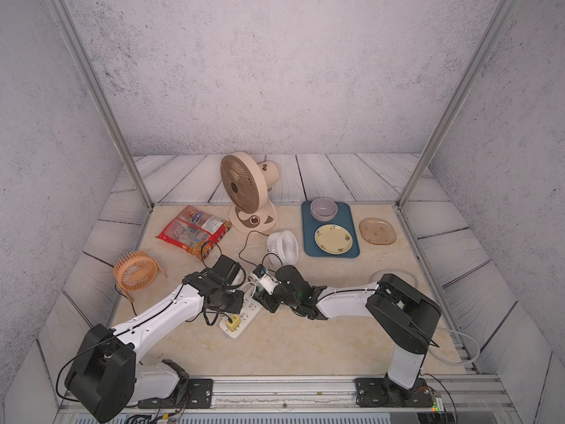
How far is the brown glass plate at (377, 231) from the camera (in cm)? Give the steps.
Endpoints: (359, 231), (395, 231)
Real size ≈ 14.4 cm
Apparent size = 395 - 359 = 36 px
Focal length ≈ 270 px
Distance = focal length * real size / apparent size = 270 * 14.4 / 36 = 108.0 cm
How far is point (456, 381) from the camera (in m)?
0.778
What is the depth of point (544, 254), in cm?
64.0
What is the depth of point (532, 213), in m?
0.665
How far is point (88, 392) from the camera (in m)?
0.416
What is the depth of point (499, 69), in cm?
75.4
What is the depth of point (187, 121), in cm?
97.4
